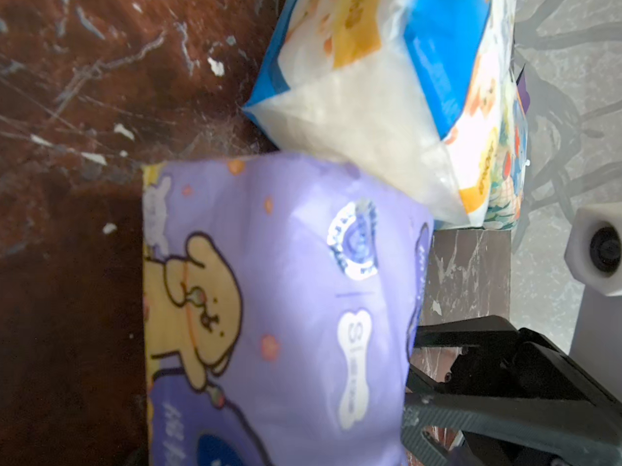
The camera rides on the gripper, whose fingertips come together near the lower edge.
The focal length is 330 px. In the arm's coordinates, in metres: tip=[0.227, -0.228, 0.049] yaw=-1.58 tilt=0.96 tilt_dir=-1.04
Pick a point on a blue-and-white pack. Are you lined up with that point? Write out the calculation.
Blue-and-white pack: pixel (372, 86)
Spot straight below the gripper: (216, 423)
Offset right in the picture ≈ 0.017 m
Offset up in the picture ≈ 0.101 m
Picture right, in the arm's axes = (cos(yaw), sin(yaw)) = (cos(-1.58), sin(-1.58)) = (-0.009, -1.000)
Picture up, in the arm's axes = (-sin(yaw), cos(yaw)) = (1.000, -0.009)
Move = offset right * picture right + offset up * picture up = 0.017 * (-0.009, -1.000) + 0.101 * (1.000, -0.009) = (0.101, -0.018) m
Target = tip + move = (0.227, -0.228) + (0.101, -0.018) = (0.328, -0.246) m
Distance to move = sqrt(0.101^2 + (-0.018)^2) = 0.103 m
Lined up (within 0.02 m)? 0.103 >= 0.02, so no
